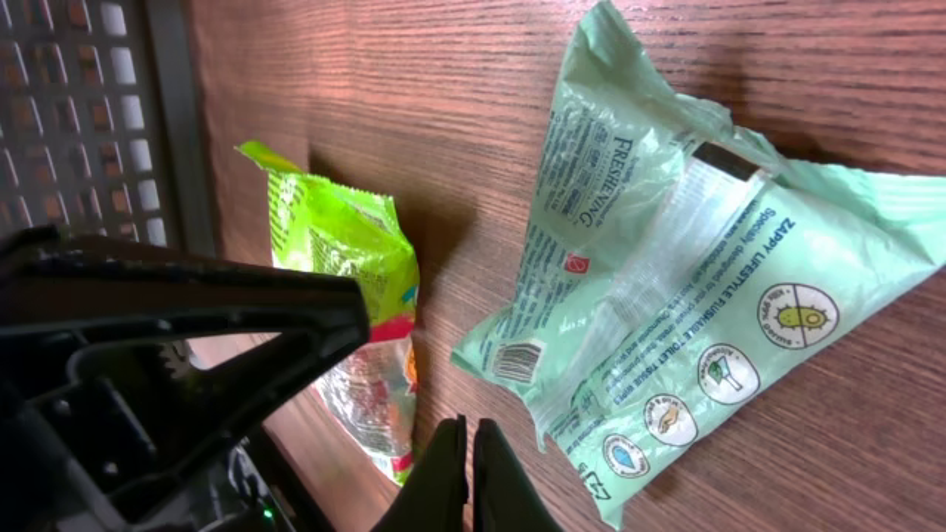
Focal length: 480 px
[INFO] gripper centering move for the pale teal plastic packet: 47 millimetres right, 36 millimetres up.
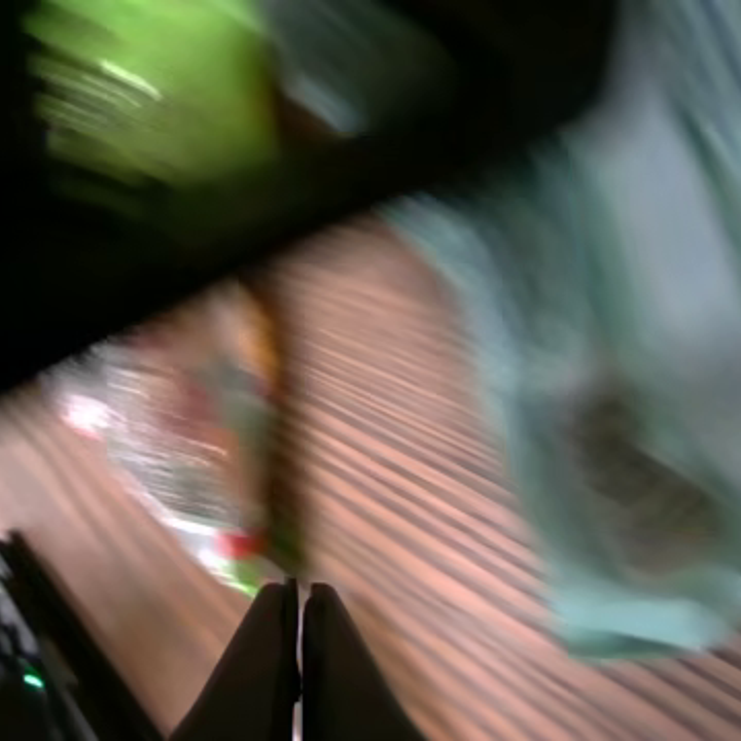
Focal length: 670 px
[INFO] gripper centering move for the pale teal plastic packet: 53 millimetres right, 47 millimetres up.
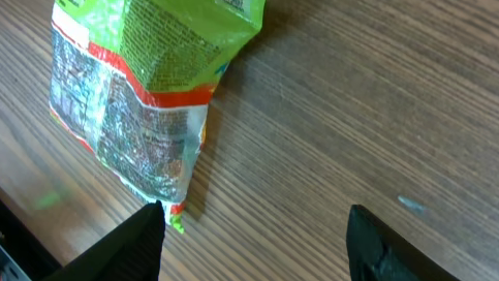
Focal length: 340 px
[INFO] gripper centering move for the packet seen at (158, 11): 45 millimetres left, 43 millimetres up.
